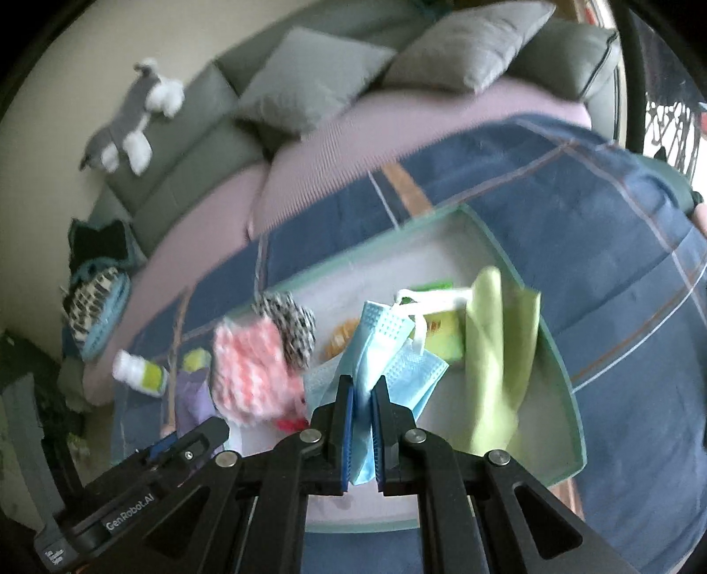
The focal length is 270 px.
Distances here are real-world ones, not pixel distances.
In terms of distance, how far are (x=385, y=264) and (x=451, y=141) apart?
242mm

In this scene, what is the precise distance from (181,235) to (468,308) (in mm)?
918

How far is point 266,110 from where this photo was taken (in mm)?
602

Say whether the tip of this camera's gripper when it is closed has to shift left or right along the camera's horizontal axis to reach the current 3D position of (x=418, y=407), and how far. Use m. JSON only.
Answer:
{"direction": "right", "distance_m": 0.030}

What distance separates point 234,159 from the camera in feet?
2.629

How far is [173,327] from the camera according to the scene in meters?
0.440

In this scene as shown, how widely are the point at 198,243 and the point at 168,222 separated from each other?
0.510m

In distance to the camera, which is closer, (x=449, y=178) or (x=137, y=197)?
(x=449, y=178)

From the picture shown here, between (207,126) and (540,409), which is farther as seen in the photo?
(207,126)

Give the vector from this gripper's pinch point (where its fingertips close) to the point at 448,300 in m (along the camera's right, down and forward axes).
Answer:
(0.063, -0.044, 0.056)

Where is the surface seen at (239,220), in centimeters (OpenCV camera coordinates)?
(-28.7, -22.0, 58.8)

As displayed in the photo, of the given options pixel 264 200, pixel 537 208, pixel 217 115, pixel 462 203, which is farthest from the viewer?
pixel 217 115

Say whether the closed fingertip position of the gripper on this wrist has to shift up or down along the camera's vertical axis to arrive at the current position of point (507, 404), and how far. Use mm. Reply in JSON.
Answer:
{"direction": "down", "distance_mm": 25}

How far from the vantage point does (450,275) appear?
0.227 metres

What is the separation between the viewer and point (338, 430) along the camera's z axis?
0.080 meters

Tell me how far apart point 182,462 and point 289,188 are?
1.650 ft

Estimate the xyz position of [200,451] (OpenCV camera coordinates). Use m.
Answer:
(-0.096, 0.085, 0.130)

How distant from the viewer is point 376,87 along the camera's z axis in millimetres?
595

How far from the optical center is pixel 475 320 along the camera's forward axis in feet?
0.550

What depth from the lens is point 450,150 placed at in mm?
315

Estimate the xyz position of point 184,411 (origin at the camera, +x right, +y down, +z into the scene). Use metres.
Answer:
(-0.123, 0.071, 0.154)

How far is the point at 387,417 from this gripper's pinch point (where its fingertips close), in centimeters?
4.4

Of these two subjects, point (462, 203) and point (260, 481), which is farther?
point (462, 203)

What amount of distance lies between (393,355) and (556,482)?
0.126m

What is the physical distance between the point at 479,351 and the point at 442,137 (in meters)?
0.354

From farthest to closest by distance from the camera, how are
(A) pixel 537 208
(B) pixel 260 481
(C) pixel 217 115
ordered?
(C) pixel 217 115
(A) pixel 537 208
(B) pixel 260 481

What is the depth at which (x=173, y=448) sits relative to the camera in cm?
11.7
